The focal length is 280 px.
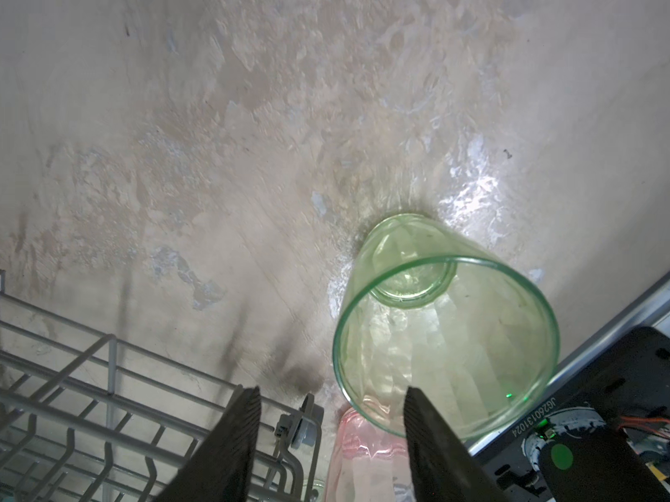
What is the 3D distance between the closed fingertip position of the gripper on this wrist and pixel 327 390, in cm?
15.9

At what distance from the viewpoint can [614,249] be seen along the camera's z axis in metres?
0.18

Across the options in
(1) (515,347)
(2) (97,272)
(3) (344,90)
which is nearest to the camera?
(1) (515,347)

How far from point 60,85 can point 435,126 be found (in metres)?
0.23

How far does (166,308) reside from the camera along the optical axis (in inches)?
8.84

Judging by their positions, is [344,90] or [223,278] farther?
[223,278]

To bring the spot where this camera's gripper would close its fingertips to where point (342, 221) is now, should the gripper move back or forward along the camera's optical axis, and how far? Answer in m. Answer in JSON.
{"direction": "forward", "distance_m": 0.092}

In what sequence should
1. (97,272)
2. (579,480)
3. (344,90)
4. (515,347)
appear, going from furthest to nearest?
(97,272), (579,480), (344,90), (515,347)

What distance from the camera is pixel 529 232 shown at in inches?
7.08

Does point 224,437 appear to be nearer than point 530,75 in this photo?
Yes

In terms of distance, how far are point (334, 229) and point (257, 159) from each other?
6.5 cm

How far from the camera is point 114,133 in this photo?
0.587 ft

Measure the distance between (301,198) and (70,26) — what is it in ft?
0.52

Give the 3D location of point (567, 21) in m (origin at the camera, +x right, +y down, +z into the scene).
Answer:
(0.116, -0.108, 0.141)

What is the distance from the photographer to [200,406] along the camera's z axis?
0.26 metres

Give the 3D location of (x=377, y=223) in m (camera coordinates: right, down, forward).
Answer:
(0.028, -0.017, 0.187)

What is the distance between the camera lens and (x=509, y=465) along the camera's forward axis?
8.34 inches

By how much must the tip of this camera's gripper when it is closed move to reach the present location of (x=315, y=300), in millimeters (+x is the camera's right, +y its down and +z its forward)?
(-13, -15, 115)

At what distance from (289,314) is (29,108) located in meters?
0.21

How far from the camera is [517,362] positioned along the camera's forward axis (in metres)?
0.14

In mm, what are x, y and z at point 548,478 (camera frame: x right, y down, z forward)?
(141, 141, 189)

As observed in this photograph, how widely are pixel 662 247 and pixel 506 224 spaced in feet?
0.31

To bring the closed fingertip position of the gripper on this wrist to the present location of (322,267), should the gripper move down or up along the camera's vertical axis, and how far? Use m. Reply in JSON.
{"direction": "up", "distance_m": 0.039}

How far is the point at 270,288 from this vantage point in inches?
8.27

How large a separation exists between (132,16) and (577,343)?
14.18 inches

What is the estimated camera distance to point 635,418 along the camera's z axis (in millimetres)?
205

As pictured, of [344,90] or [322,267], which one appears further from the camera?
[322,267]
